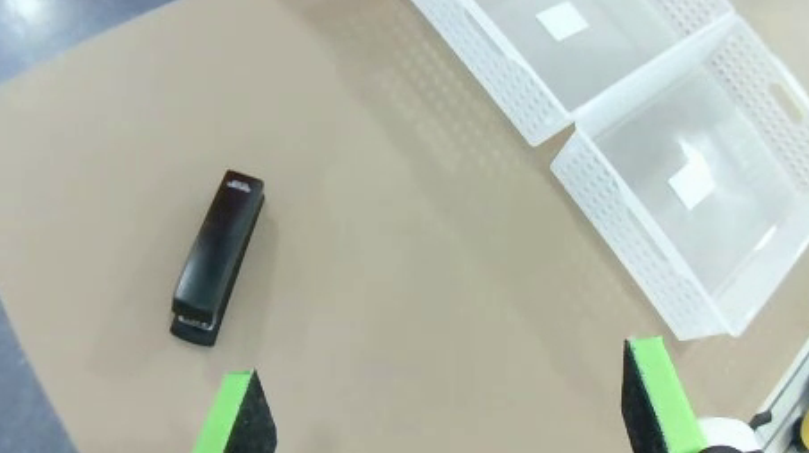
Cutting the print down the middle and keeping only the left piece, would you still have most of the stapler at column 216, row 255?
yes
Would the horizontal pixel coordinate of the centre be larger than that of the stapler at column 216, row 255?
yes
